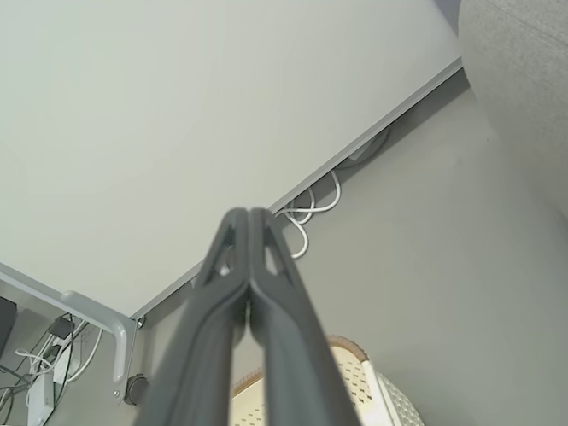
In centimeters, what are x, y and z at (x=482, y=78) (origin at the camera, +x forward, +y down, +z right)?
(37.2, -11.8, 17.2)

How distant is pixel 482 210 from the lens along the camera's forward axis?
0.625m

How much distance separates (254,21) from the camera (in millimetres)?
618

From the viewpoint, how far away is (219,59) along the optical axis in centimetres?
64.5

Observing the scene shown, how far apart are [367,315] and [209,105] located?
16.68 inches

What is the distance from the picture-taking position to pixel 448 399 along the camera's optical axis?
51.6 cm

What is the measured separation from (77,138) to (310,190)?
475 millimetres

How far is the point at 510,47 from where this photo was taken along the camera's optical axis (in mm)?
309

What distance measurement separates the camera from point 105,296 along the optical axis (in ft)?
3.076

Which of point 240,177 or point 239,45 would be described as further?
point 240,177

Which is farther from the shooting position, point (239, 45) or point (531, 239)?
point (239, 45)

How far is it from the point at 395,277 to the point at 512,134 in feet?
1.097

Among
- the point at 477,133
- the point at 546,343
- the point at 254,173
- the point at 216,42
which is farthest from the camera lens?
the point at 254,173

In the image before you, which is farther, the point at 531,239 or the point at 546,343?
the point at 531,239

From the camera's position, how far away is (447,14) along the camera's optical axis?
2.168ft

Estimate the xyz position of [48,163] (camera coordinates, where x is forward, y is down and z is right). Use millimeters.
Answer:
(704, -88, -418)

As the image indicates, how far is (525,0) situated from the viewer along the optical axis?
0.294 m

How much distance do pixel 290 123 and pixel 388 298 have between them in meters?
0.334

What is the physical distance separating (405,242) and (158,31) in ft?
1.651

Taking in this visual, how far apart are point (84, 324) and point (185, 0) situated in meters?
1.101

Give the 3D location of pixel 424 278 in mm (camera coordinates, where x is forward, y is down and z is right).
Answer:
(626, 95, 203)

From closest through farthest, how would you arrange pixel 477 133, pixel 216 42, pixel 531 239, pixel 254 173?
pixel 531 239 < pixel 216 42 < pixel 477 133 < pixel 254 173

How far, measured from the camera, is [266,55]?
2.143 ft
